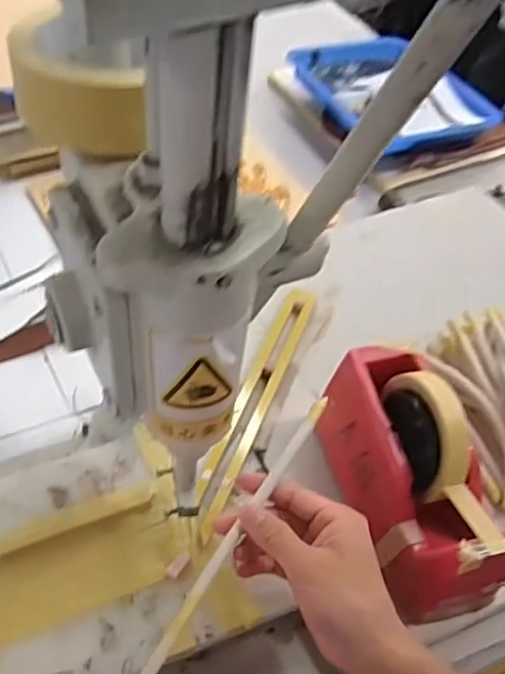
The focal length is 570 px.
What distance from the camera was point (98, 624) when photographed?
14.89 inches

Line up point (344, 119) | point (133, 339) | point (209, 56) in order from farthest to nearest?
point (344, 119)
point (133, 339)
point (209, 56)

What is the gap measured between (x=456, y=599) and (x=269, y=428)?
0.210 metres

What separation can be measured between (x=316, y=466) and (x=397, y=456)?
0.315 feet

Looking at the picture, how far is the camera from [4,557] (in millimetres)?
405

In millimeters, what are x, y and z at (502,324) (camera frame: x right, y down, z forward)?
(225, 3, 586)

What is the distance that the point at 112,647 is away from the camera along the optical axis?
0.368 metres

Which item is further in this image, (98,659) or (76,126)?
(98,659)

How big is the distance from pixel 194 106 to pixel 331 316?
43.5 centimetres

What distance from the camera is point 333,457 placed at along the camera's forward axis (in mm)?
499

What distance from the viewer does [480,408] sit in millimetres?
538

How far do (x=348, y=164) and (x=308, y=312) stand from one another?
0.335 m

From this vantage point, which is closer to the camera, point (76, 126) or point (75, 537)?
point (76, 126)

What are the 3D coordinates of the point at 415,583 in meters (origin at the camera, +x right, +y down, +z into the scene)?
(0.118, 0.184, 0.406)

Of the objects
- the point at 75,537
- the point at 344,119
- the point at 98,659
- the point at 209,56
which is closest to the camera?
the point at 209,56

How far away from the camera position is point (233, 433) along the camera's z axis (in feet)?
1.693

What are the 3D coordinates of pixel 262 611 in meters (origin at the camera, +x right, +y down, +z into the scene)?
(0.008, 0.210, 0.399)

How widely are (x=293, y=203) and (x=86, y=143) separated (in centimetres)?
57.1

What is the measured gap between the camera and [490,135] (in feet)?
3.153

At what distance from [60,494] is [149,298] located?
26.6 centimetres

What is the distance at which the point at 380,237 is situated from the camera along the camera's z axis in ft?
2.427

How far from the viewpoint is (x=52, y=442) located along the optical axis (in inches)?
22.14

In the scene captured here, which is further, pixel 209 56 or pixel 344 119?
pixel 344 119
